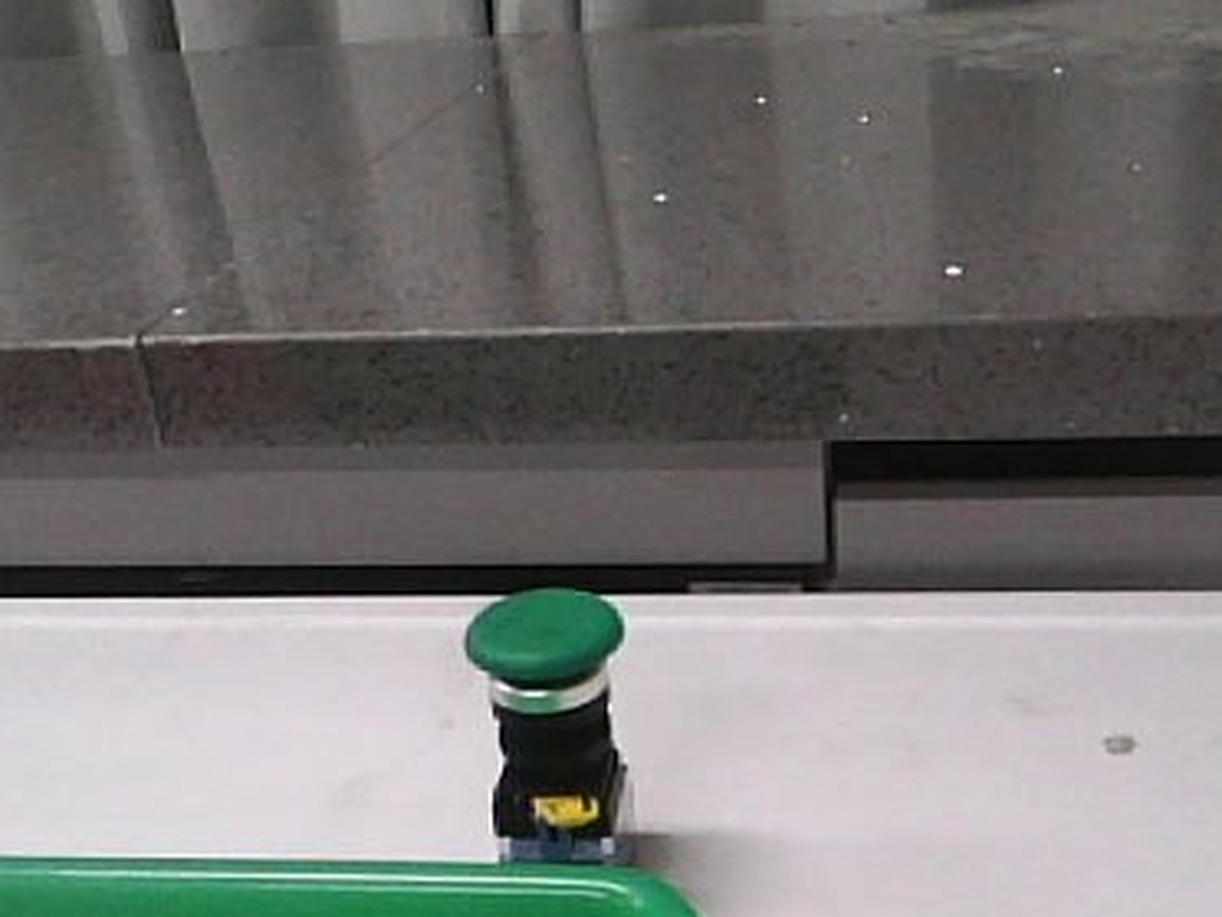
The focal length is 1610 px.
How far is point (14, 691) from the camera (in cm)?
53.4
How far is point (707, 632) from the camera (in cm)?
53.9
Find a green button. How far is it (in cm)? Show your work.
Position in the image: (540, 635)
Edges: (468, 637), (622, 637)
Apparent size = 622 − 468 = 154 px
Real size ≈ 3.7 cm
Depth = focal length × real size ÷ apparent size = 1610 × 3.7 ÷ 154 = 38.7 cm
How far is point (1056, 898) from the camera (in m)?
0.405
